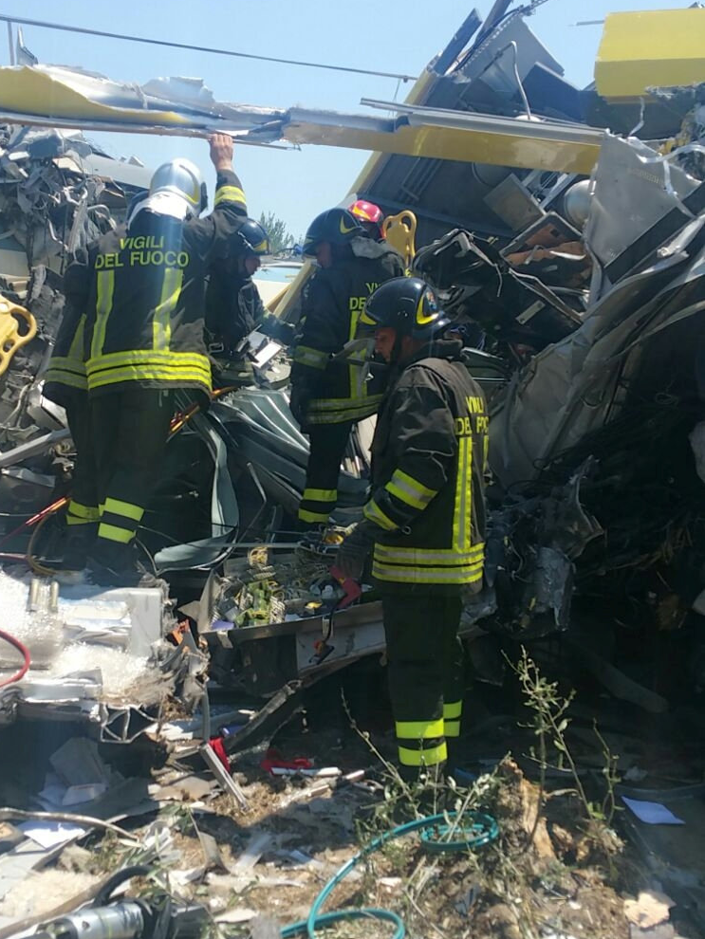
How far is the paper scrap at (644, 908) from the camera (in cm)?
319.7
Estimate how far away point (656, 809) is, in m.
3.842
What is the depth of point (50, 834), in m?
3.475
